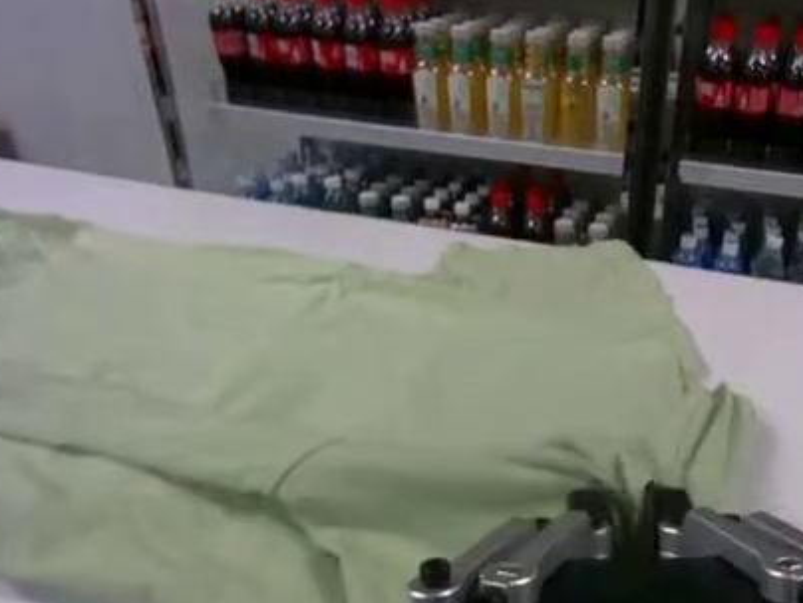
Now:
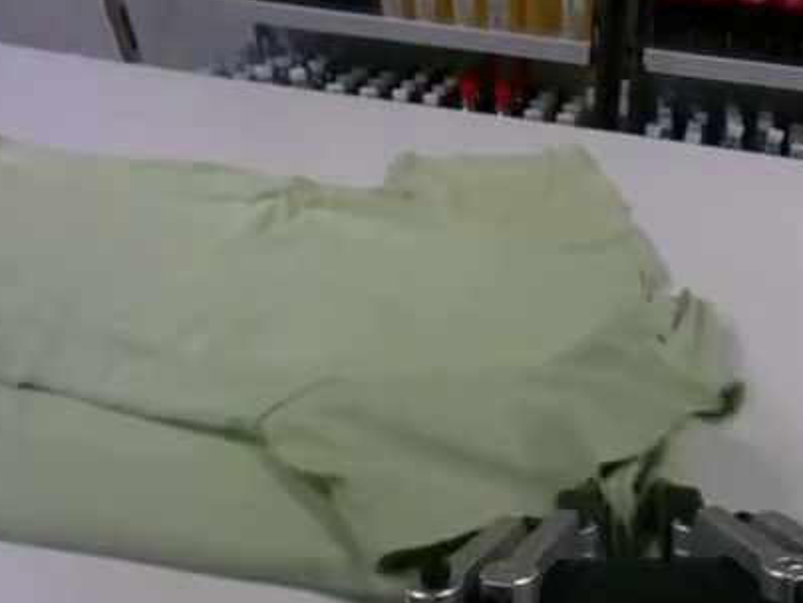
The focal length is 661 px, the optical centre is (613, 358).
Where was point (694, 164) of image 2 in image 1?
[734, 297]
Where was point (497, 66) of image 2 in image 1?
[531, 176]
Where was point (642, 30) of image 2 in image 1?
[679, 141]
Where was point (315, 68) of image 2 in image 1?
[350, 177]
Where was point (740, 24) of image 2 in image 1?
[779, 137]
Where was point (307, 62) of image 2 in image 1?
[343, 171]
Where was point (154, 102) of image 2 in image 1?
[146, 222]
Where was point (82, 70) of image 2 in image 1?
[85, 188]
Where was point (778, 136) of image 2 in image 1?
out of view
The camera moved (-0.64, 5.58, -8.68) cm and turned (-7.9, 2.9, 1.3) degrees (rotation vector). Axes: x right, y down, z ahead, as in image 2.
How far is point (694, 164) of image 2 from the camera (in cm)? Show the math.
Match in image 1: (734, 297)
Lens distortion: small
Corrected for the turn = (734, 297) rotated by (7.9, -2.9, -1.3) degrees = (700, 202)
Shift in y = 202 - 164 = 38 px
Pixels from centre = 202 - 358 = -156 px
Depth = (focal length * move down - pixels from centre * move ahead) / shift = (661 * 5.58 - (-156) * (-8.68)) / 38 = (3688.38 - 1354.08) / 38 = 2334.3 / 38 = 61.4 cm
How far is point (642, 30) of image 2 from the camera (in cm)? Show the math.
Match in image 1: (679, 141)
Lens distortion: small
Corrected for the turn = (679, 141) rotated by (7.9, -2.9, -1.3) degrees = (642, 34)
Shift in y = 34 - 30 = 4 px, too small to triangulate
Depth by eye ~ 122.3 cm
